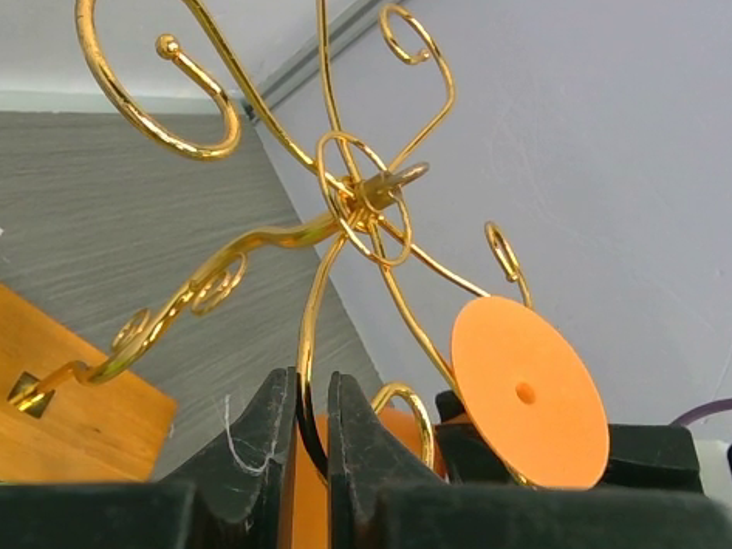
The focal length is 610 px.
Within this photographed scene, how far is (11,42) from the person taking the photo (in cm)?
47.1

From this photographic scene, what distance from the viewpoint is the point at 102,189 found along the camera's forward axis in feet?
1.79

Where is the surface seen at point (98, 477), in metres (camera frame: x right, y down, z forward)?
(-0.188, 0.142, 0.403)

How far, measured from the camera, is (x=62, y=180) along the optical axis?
0.51 meters

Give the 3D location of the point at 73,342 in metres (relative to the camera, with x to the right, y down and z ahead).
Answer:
(-0.218, 0.050, 0.432)

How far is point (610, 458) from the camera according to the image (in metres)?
0.26

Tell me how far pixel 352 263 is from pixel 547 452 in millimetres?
618

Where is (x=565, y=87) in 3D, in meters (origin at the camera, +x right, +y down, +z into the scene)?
(0.211, -0.198, 0.675)

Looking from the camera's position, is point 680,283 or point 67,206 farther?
point 680,283

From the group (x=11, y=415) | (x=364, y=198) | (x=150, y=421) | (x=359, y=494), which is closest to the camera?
(x=359, y=494)

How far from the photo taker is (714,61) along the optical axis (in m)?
0.61

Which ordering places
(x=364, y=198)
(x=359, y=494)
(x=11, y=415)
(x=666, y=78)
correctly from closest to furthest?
1. (x=359, y=494)
2. (x=364, y=198)
3. (x=11, y=415)
4. (x=666, y=78)

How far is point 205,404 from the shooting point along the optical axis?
53.2 cm

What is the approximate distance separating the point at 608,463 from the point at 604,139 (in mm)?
489

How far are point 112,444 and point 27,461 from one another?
0.06m

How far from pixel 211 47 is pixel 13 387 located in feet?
1.37

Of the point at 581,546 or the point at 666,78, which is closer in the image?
the point at 581,546

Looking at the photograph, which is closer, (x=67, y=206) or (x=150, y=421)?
(x=150, y=421)

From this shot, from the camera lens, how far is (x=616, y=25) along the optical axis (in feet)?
2.11

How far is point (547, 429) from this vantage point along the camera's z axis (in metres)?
0.21

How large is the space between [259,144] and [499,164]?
0.30 m

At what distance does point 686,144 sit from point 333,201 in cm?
53.3

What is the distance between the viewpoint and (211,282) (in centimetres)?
29.5
